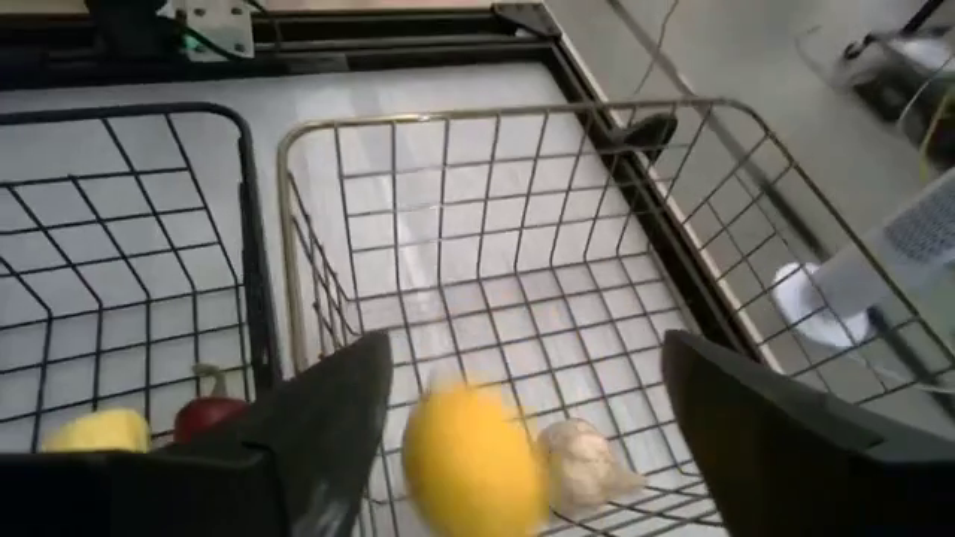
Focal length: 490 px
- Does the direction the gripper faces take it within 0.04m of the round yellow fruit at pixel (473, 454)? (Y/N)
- N
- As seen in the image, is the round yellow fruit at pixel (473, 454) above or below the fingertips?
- below
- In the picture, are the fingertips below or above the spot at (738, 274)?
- below
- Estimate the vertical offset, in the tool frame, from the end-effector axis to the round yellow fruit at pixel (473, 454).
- down: 0.067m
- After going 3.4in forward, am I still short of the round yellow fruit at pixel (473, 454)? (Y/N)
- N
